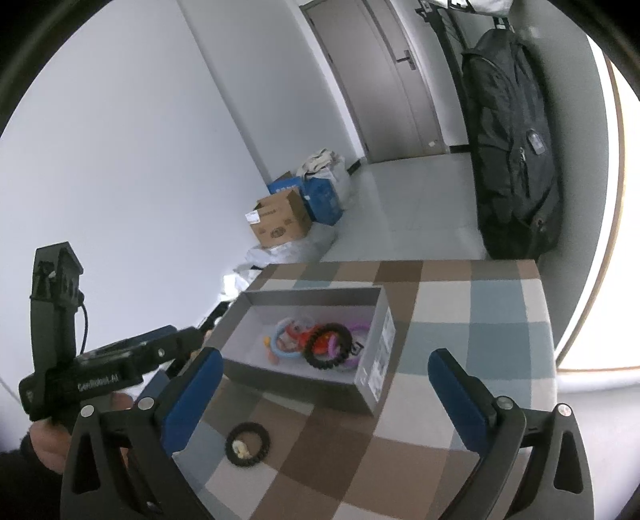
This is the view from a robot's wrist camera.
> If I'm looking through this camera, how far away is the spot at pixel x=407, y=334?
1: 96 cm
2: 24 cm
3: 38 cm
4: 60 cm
2
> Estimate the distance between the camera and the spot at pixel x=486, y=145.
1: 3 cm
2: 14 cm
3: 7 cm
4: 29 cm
4
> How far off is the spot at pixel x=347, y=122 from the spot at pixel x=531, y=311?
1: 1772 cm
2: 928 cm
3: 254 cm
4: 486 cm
3
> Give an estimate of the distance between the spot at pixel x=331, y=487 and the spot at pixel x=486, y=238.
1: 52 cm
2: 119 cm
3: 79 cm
1
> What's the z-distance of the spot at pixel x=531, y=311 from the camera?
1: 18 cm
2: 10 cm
1
